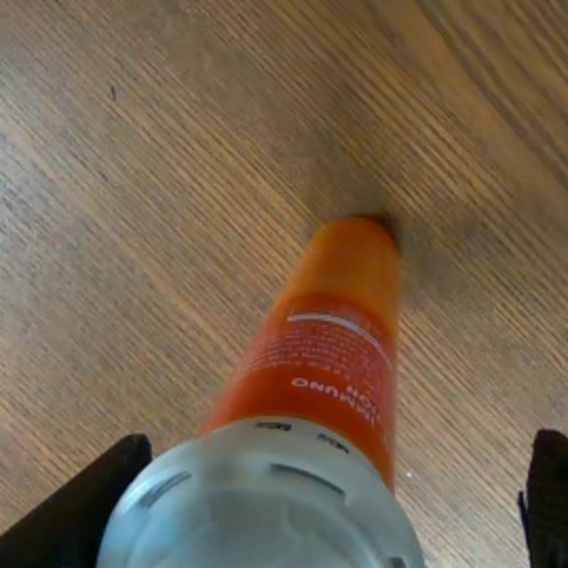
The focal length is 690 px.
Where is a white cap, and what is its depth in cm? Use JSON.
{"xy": [258, 520], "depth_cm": 6.6}
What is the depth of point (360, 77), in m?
0.193
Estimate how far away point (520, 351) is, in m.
0.201
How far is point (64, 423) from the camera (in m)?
0.229
